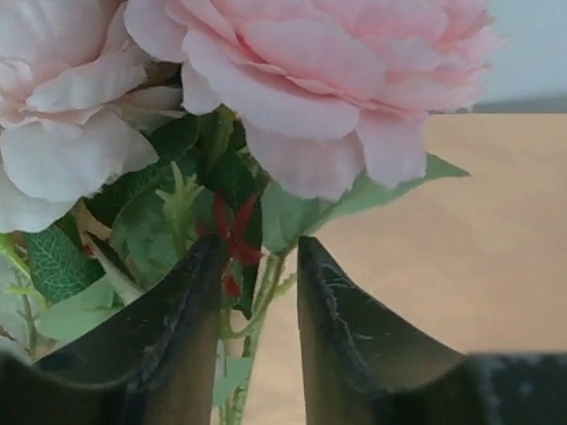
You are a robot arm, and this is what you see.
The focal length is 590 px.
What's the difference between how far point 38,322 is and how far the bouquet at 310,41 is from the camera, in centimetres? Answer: Looks like 6.4 cm.
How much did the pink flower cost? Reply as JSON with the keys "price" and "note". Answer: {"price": null, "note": "The price can't be told from the photo."}
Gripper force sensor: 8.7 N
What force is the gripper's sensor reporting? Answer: 8.7 N
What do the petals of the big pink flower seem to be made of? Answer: Fabric, probably artificial silk
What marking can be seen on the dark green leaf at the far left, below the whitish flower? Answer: A network of lighter veins
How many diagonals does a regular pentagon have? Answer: Five
